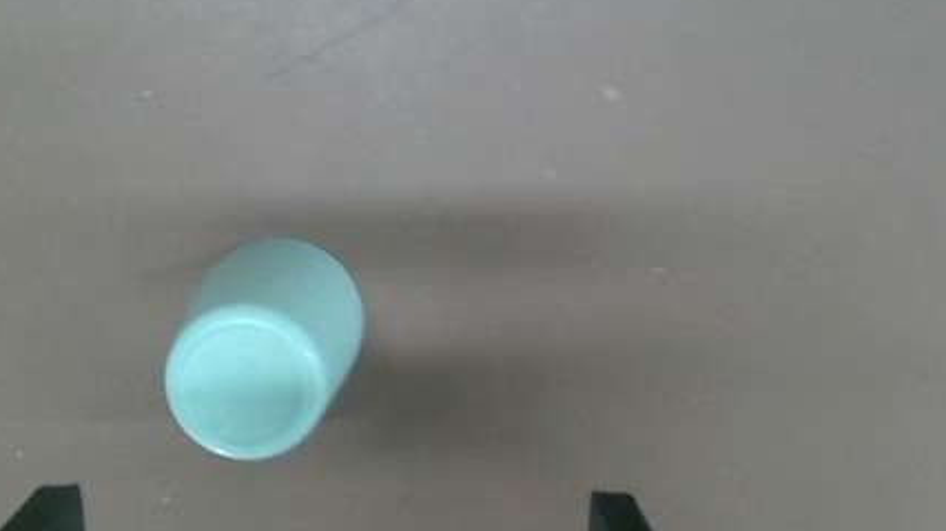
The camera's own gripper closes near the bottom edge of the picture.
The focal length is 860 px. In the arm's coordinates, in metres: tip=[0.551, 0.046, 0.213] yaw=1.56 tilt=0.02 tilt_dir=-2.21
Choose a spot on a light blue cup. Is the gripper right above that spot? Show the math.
Light blue cup: at (260, 361)
Spot straight below the gripper: (381, 286)
Offset right in the picture ≈ -0.039 m
Offset up in the picture ≈ -0.008 m
Picture right, in the arm's axes = (cos(yaw), sin(yaw)) = (cos(1.56), sin(1.56)) = (0.011, 1.000)
Picture up, in the arm's axes = (-sin(yaw), cos(yaw)) = (-1.000, 0.011)
Move = offset right × picture right + offset up × picture up = -0.039 × (0.011, 1.000) + (-0.008) × (-1.000, 0.011) = (0.008, -0.039) m
Target = tip + move = (0.551, 0.046) + (0.008, -0.039) = (0.559, 0.007) m
Distance to move = √(0.008² + (-0.039)²) = 0.040 m
Lined up (within 0.02 m)? 0.040 ≥ 0.02, so no
